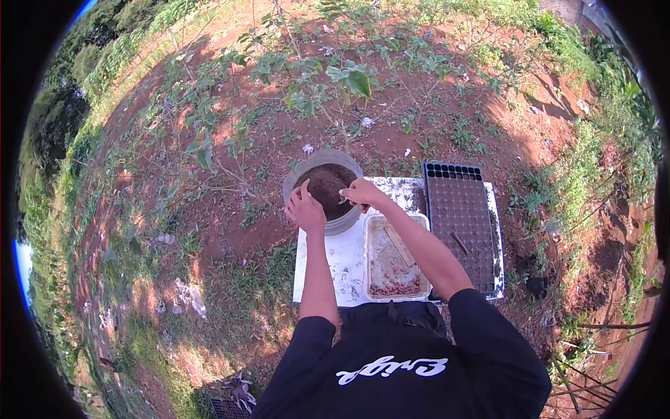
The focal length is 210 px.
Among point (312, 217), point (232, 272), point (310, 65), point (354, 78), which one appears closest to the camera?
point (354, 78)

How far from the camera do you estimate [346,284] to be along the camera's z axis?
72.0 centimetres

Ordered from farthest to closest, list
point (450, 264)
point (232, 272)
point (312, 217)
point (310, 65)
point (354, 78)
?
point (232, 272)
point (310, 65)
point (312, 217)
point (354, 78)
point (450, 264)

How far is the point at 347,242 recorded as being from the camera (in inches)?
30.50

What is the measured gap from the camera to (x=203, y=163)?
53.9cm

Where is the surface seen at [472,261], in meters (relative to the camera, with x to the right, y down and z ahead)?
(0.465, 0.182, 0.655)

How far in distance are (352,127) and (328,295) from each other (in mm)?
1680

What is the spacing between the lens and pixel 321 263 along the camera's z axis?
0.475 meters

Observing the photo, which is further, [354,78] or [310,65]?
[310,65]

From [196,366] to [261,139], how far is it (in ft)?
7.849

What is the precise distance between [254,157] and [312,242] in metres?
1.662

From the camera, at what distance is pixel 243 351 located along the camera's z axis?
1.332m

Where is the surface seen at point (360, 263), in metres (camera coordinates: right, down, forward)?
(0.060, 0.184, 0.742)

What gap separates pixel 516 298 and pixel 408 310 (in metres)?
1.406

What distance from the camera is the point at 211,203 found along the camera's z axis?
183.5 centimetres

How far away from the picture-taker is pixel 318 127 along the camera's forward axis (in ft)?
6.218

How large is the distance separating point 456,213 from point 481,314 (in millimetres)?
551

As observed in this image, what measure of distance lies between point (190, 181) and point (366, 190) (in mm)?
2229

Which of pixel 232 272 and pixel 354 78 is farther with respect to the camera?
pixel 232 272

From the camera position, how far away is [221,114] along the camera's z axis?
6.888 ft

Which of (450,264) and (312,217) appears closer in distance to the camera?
(450,264)

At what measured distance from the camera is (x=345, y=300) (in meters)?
0.702

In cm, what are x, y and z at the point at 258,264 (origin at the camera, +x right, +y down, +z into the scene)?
(-64.9, 40.6, 152.0)
